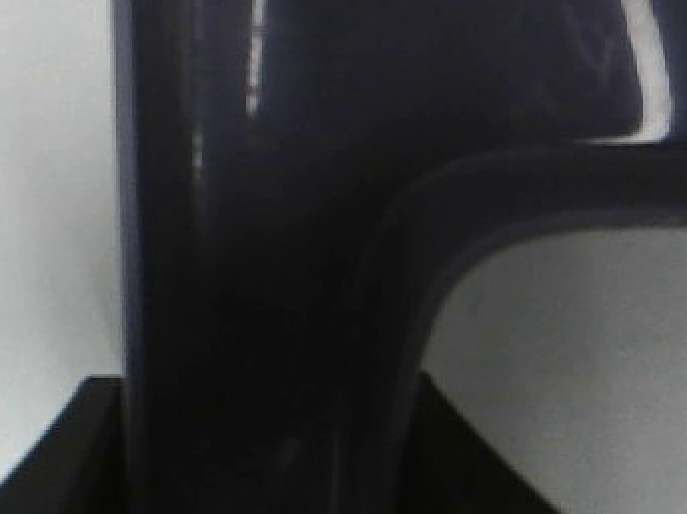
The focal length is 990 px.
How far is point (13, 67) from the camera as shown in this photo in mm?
128

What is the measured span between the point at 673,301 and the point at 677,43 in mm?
35

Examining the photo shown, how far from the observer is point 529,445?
0.476 feet

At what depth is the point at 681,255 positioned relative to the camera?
0.454 feet

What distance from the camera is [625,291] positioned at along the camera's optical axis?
139mm

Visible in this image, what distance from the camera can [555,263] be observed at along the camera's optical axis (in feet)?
0.448

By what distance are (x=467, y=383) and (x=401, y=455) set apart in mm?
41

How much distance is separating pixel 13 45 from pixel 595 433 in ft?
0.315

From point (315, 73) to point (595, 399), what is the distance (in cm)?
6.1

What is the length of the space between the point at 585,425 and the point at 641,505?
0.015 metres

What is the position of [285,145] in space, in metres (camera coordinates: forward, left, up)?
(0.121, 0.007, 0.014)

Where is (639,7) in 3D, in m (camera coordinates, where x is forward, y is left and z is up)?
(0.123, -0.036, 0.031)

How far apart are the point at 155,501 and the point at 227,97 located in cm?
5.6

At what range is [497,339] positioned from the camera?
0.140 metres

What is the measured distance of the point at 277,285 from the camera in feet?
0.417

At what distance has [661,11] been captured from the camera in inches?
4.88

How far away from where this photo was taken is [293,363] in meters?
0.130

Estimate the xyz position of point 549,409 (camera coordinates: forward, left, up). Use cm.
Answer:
(14.4, -2.8, -2.1)
